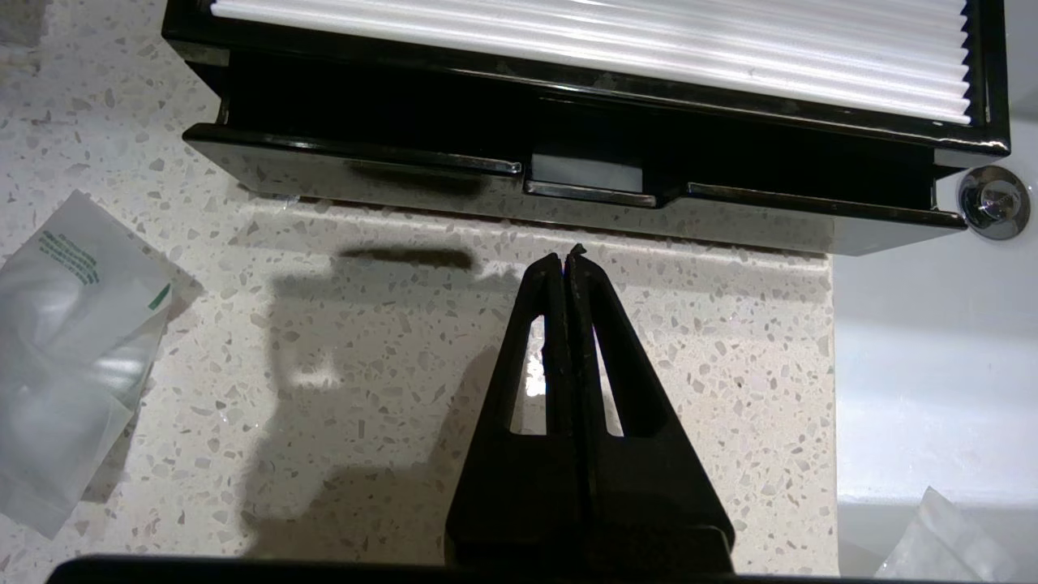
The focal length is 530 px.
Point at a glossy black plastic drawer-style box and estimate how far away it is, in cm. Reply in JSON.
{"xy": [366, 120], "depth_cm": 14.0}
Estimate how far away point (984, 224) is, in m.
0.376
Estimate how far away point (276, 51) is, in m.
0.121
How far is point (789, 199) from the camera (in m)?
0.143
